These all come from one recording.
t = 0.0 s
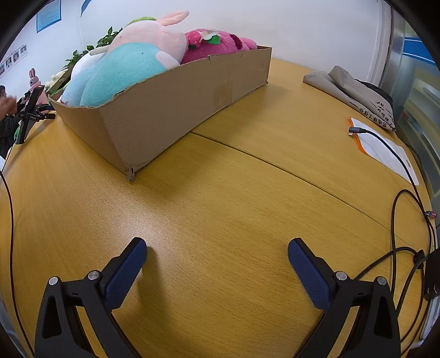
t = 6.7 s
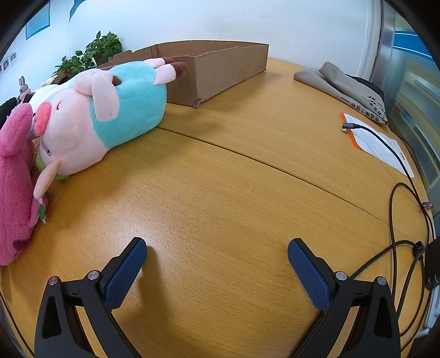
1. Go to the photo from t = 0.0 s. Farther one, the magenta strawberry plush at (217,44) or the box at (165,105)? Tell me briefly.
The magenta strawberry plush, by depth.
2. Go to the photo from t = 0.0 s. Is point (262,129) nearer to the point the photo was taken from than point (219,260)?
no
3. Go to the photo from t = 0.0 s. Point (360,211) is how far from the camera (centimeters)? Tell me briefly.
Its depth is about 12.7 cm.
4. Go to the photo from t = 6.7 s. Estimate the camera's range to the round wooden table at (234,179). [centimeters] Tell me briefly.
15.1 cm, roughly.
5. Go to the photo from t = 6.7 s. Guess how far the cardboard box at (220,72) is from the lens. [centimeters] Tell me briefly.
The cardboard box at (220,72) sits about 22.3 cm away.
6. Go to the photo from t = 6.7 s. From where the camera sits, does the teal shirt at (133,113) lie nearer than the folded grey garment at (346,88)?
yes
